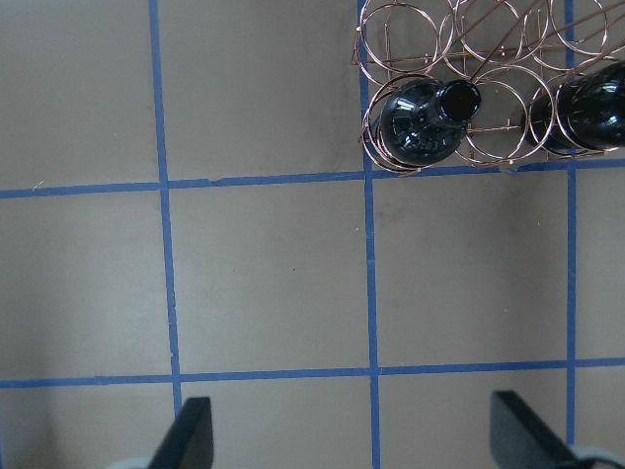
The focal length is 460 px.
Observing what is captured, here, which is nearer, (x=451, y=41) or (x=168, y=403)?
(x=451, y=41)

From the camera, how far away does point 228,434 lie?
57.4 centimetres

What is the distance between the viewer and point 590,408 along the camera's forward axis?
554mm

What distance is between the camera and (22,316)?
0.570 metres

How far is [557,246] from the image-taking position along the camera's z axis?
0.539m

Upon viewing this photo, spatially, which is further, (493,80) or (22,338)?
(22,338)

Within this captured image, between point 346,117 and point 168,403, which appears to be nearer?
point 346,117

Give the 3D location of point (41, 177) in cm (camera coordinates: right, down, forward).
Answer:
(-32.7, -6.9, 55.4)

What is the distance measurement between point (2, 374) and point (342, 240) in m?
0.461

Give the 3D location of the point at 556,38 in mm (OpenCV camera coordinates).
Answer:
(281, -227, 519)

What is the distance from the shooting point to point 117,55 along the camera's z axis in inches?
21.19

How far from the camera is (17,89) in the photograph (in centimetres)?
54.6

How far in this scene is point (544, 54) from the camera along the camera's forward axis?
521 millimetres

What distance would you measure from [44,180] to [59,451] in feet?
1.131

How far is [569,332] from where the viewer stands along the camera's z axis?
0.547 m

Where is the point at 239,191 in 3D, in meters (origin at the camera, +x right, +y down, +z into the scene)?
(-0.087, -0.052, 0.547)

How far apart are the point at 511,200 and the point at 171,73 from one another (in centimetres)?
42.9

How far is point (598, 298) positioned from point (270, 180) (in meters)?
0.419

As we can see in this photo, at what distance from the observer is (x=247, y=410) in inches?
22.46

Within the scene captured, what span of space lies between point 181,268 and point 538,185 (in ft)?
1.438

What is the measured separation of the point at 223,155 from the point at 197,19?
6.30 inches
